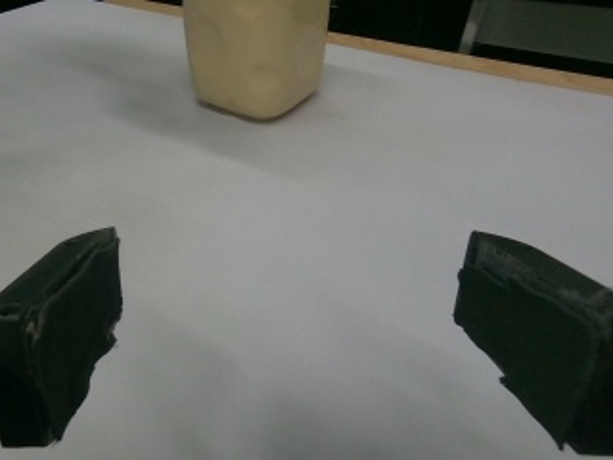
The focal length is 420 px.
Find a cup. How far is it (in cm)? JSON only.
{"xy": [257, 50], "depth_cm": 25.9}
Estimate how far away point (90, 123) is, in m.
0.307
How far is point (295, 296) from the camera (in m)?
0.182
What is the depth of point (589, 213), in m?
0.215
